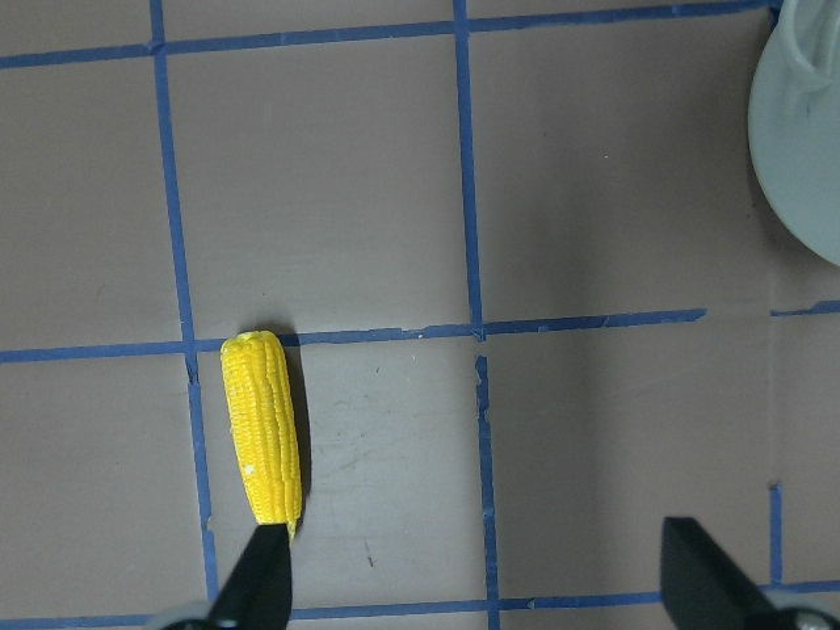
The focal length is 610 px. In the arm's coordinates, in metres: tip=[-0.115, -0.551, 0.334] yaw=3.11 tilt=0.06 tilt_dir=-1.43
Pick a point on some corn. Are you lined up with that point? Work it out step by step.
Corn: at (255, 373)
Where the gripper would land: (446, 362)
Offset right in the image ≈ -0.148 m
Offset up in the image ≈ 0.000 m
Image right, in the arm's axes = (cos(yaw), sin(yaw)) = (cos(3.11), sin(3.11)) = (-1.000, 0.032)
Image up, in the arm's axes = (-sin(yaw), cos(yaw)) = (-0.032, -1.000)
Move = offset right × image right + offset up × image up = -0.148 × (-1.000, 0.032) + 0.000 × (-0.032, -1.000) = (0.148, -0.005) m
New position = tip + move = (-0.115, -0.551) + (0.148, -0.005) = (0.033, -0.556) m
Distance to move = √(0.148² + (-0.005)²) = 0.148 m
Lined up (within 0.02 m)? 0.148 ≥ 0.02, so no
